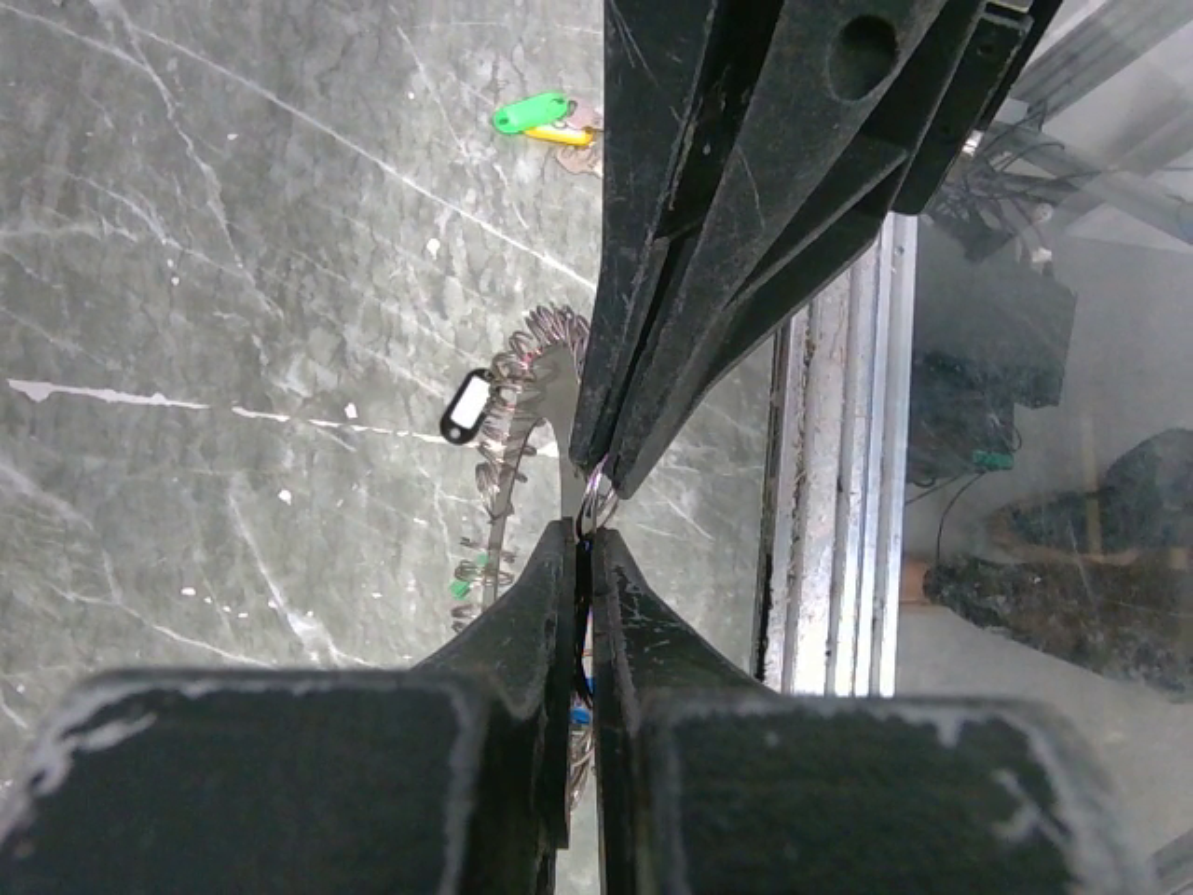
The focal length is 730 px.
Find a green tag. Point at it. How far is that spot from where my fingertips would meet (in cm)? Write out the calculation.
Where the fingertips would meet: at (600, 544), depth: about 14.9 cm
Green tag: at (541, 110), depth: about 46.1 cm
Ahead = object depth - fingertip depth = 46.1 - 14.9 = 31.2 cm
Right of the fingertips: about -3.5 cm
Down from the fingertips: about -23.5 cm
Straight-line distance = sqrt(ahead^2 + right^2 + down^2) = sqrt(31.2^2 + (-3.5)^2 + (-23.5)^2) = 39.2 cm
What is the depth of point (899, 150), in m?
0.127
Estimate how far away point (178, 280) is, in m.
0.409
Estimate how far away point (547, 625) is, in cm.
10.7
